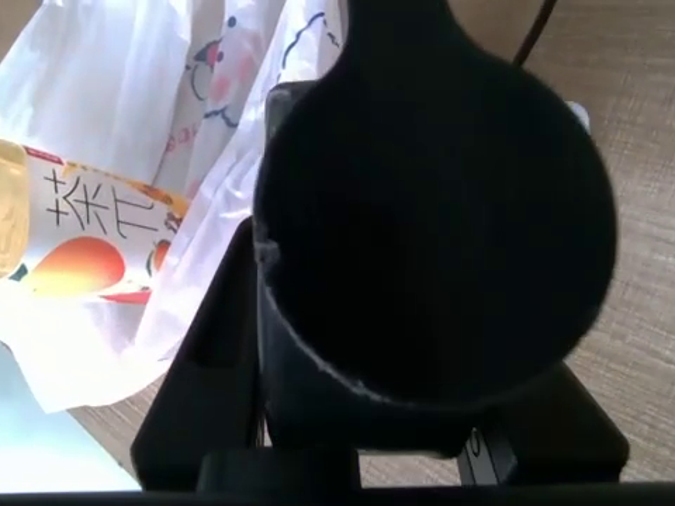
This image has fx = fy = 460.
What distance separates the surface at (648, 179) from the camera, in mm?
roughly 182 millimetres
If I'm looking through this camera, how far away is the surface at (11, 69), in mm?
roughly 305 millimetres
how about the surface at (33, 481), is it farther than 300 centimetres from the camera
no
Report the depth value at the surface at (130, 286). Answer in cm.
roughly 22 centimetres
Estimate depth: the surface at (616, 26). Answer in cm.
roughly 20 centimetres
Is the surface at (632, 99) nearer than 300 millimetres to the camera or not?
yes
